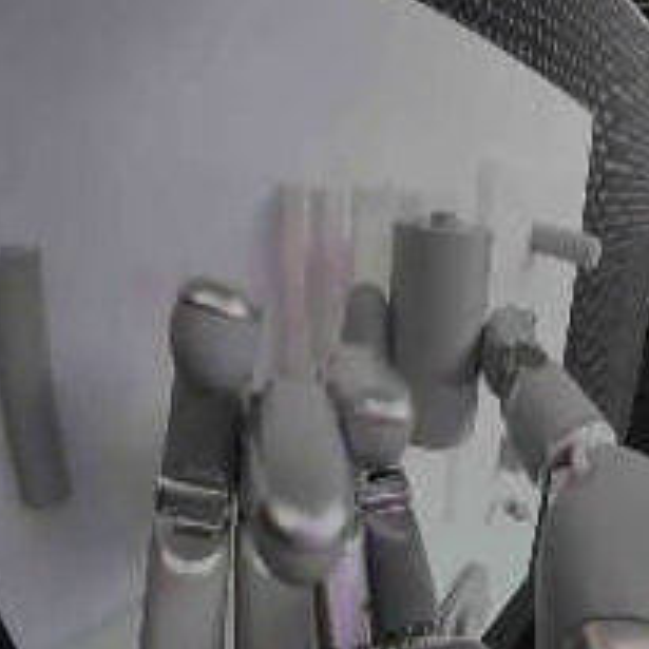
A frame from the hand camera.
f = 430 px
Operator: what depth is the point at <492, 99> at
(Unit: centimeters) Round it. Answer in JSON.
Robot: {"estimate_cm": 19}
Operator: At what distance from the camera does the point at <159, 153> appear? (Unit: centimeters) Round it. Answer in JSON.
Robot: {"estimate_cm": 11}
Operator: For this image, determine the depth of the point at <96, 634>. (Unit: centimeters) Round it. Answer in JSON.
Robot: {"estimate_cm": 12}
